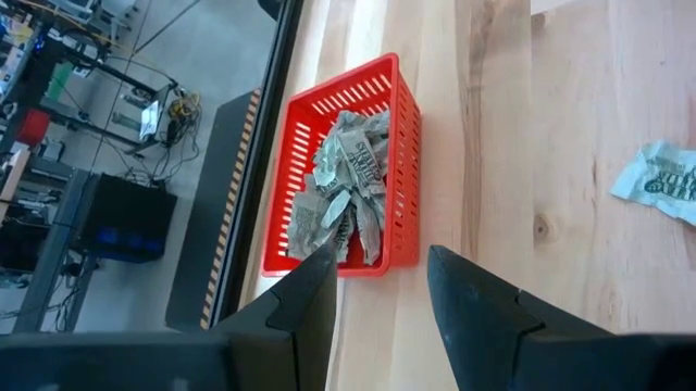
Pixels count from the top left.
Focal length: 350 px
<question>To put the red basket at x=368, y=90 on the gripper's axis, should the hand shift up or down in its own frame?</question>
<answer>up</answer>
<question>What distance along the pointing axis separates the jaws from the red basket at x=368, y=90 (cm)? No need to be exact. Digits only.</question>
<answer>19</answer>
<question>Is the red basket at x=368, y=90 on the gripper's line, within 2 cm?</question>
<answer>No.</answer>
